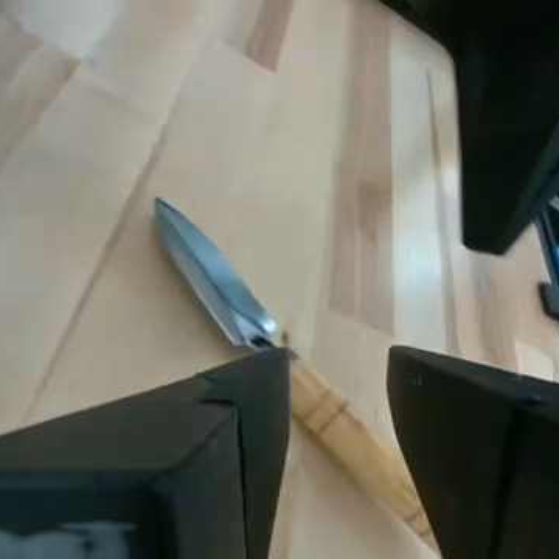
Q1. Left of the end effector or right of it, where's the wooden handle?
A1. right

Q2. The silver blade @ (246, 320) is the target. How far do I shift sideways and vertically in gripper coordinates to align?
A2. 2.9 centimetres left; 2.2 centimetres down

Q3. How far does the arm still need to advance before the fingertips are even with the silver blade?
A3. approximately 7.7 centimetres

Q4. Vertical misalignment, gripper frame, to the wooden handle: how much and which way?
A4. 6.2 centimetres down

